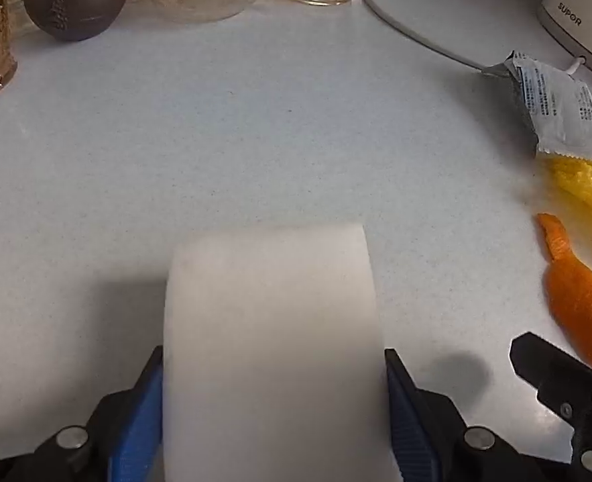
Which has the larger distance to the camera, the spot at pixel (324, 139) or the spot at pixel (468, 343)? Answer: the spot at pixel (324, 139)
the depth at the spot at pixel (142, 223)? Give it in inches. Answer: 6.3 inches
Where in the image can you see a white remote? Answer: The camera can't see the white remote from here.
